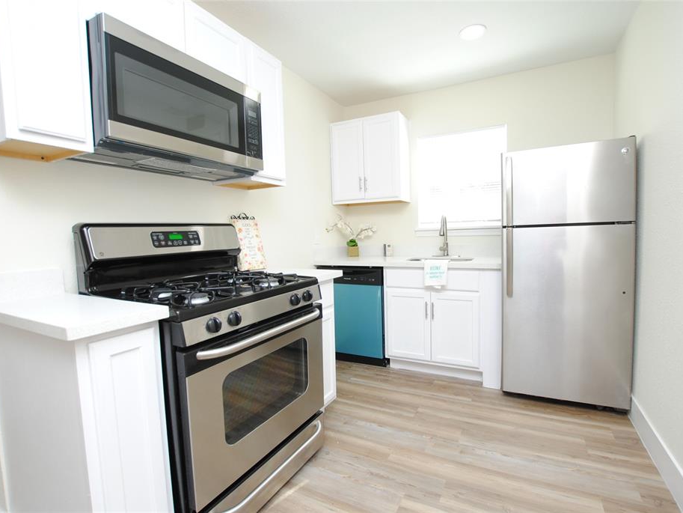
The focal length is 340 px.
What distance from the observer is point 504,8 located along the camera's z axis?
2045mm

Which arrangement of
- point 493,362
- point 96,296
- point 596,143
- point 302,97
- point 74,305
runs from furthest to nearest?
point 302,97
point 493,362
point 596,143
point 96,296
point 74,305

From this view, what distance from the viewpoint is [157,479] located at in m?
1.10

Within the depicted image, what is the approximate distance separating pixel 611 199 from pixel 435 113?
1781 mm

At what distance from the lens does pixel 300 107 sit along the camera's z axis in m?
2.93

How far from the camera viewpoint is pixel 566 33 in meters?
2.31

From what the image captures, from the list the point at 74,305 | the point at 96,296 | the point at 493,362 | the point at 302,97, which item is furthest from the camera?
the point at 302,97

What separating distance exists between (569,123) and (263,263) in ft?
8.95

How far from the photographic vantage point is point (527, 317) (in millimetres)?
2212

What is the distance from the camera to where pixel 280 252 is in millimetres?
2676

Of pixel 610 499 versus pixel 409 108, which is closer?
pixel 610 499

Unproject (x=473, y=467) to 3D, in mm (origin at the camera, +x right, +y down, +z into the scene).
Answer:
(648, 1035, 1635)

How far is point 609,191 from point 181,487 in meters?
2.55

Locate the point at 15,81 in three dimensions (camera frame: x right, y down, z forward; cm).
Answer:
(-101, -54, 108)

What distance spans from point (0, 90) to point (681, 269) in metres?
2.60

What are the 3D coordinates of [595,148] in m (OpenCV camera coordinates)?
(1.53, -0.65, 1.97)

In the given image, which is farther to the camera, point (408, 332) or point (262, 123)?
point (408, 332)

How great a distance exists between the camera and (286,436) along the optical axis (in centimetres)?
156

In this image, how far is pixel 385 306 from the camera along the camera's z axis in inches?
112

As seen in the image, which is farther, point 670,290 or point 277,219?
point 277,219

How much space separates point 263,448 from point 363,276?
1675mm

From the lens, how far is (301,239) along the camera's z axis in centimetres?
293

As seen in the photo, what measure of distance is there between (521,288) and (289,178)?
194cm
